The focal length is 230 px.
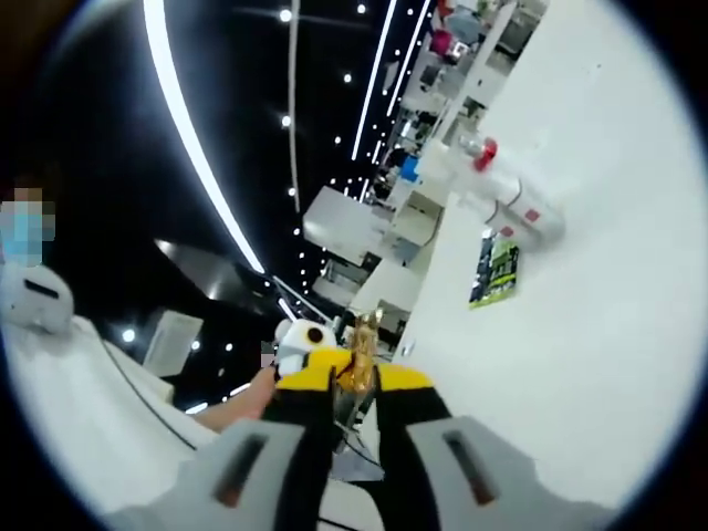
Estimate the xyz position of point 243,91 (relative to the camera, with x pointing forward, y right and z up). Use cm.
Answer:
(186.9, -127.3, 195.3)

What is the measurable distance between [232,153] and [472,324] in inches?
120.02

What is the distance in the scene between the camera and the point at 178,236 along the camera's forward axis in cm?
214.6

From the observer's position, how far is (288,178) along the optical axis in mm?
3823

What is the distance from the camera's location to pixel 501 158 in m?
0.191

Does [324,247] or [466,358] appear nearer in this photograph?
[466,358]

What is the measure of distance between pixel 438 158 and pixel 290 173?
158.23 inches

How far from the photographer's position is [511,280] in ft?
0.829

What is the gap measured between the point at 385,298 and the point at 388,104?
16.993 feet

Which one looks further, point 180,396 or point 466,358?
point 180,396

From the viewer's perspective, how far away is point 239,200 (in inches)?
118.05

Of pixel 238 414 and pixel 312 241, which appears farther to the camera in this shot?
pixel 312 241

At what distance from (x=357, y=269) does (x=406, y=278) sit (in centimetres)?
291.7

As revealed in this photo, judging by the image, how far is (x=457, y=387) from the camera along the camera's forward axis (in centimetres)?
26.1

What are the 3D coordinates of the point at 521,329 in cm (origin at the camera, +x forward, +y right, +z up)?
(20.2, 18.5, -7.4)

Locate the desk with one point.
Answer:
[597, 364]

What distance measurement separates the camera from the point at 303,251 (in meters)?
5.306

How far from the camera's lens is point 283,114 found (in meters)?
2.701
